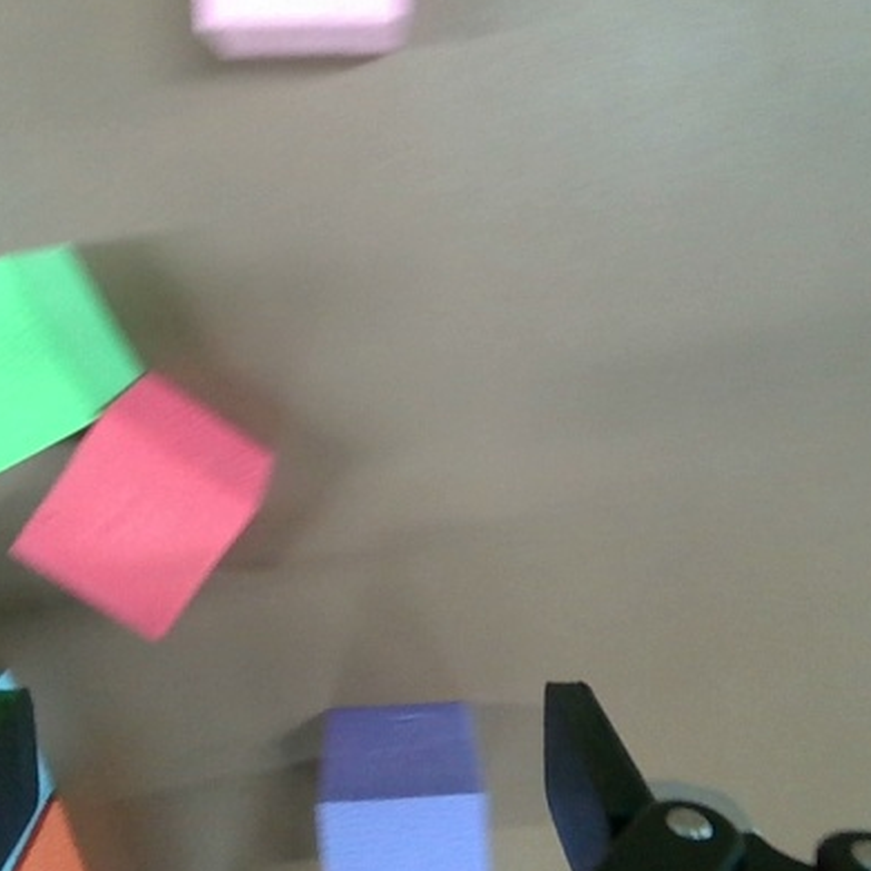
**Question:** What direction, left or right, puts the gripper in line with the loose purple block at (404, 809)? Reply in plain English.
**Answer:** Horizontally, the loose purple block at (404, 809) is offset from the gripper to the right.

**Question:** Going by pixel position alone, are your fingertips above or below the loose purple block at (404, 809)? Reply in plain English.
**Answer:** In the photo, the fingertips are above the loose purple block at (404, 809).

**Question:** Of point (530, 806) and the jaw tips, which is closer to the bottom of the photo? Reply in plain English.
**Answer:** Point (530, 806) is nearer the bottom of the photo than the jaw tips.

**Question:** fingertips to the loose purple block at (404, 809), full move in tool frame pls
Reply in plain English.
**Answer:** The TCP reaches the loose purple block at (404, 809) after a tool-frame translation of 3.3 cm to the right, 11.1 cm down and 13.6 cm forward.

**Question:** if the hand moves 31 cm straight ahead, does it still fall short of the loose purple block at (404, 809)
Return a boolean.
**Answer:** False

